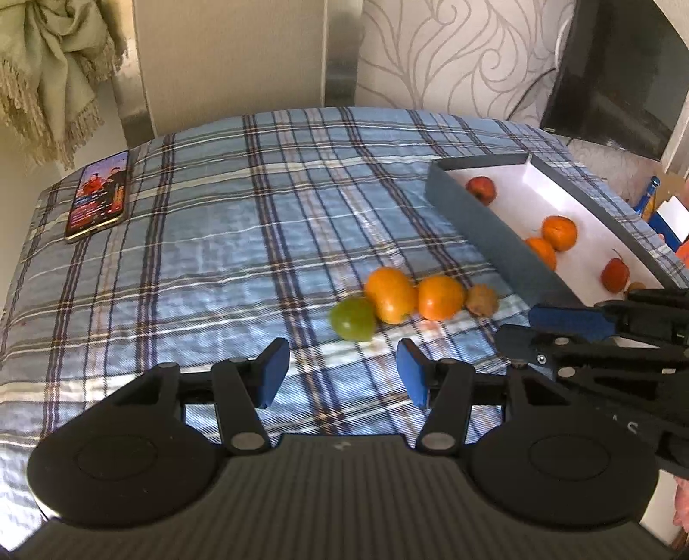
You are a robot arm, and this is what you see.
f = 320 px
- To get the green fruit seen at (x=352, y=318) to the blue plaid cloth seen at (x=259, y=220), which way does it have to go in the frame: down or up?
= up
- Pretend the robot grabs the phone and brings it to the green fruit seen at (x=352, y=318). Does the gripper carry it left or right in the frame?
= right
- Is the width of the green fruit seen at (x=352, y=318) smaller than 0.04 m?
= Yep
- The smaller red fruit seen at (x=482, y=187) stays where it is. Does the phone need to be moved left or right to reach it?
= right
- For reaching the phone, does the green fruit seen at (x=352, y=318) go up or down in the picture?
= up
- Seen in the photo, is the smaller red fruit seen at (x=482, y=187) positioned left or right of the blue plaid cloth seen at (x=259, y=220)?
= right
- Which is it for the smaller red fruit seen at (x=482, y=187) to reach the green fruit seen at (x=352, y=318): farther from the camera, or closer to it?
= closer
- On the screen, which way vertically is the smaller red fruit seen at (x=482, y=187) from the green fruit seen at (x=352, y=318)? Up or down?
= up
